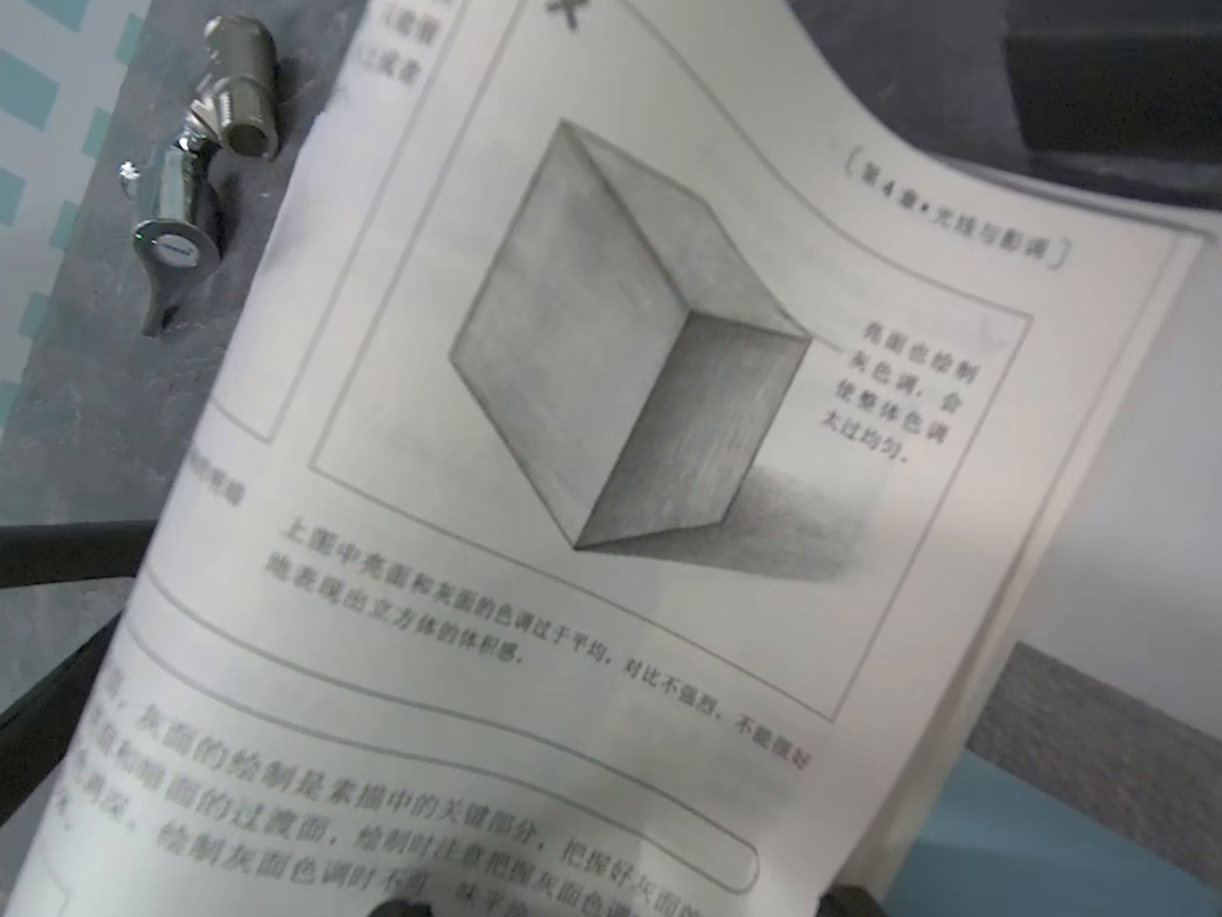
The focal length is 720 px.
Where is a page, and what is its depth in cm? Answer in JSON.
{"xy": [625, 649], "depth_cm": 10.6}
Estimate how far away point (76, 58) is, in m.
0.46
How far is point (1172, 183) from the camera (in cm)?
10.0
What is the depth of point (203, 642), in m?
0.09
